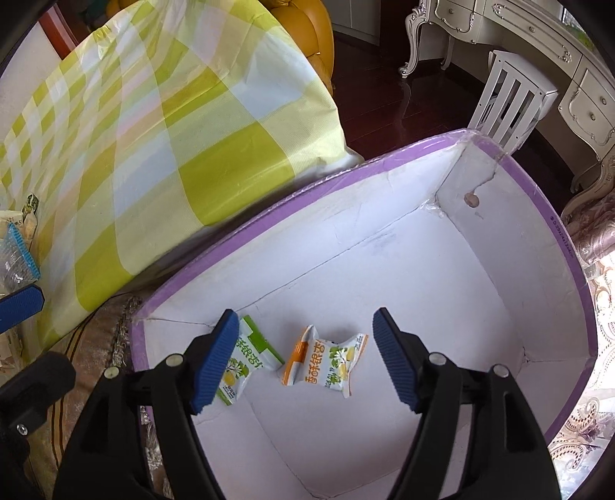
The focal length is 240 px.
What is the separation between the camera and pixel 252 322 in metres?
0.220

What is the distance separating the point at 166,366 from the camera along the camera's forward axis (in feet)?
0.218

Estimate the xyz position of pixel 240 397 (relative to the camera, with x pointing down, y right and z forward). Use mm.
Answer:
(141, -65, 194)

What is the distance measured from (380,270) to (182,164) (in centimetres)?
19.7

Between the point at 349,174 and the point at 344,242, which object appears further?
the point at 344,242

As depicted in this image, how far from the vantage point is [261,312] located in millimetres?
229

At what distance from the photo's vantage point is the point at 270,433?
18.5 centimetres

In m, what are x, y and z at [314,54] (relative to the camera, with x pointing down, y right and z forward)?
(-0.797, 0.033, 0.699)

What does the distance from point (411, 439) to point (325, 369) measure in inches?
5.01

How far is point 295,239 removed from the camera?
0.556 feet

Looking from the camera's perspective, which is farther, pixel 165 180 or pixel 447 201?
pixel 447 201

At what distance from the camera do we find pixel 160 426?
4.2 cm

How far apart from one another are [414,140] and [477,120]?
12.61 inches

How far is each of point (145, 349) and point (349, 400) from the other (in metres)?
0.179

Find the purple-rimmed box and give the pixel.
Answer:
(530, 184)

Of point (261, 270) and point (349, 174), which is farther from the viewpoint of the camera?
point (261, 270)

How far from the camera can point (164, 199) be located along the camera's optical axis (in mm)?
116

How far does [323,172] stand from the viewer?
0.440 ft
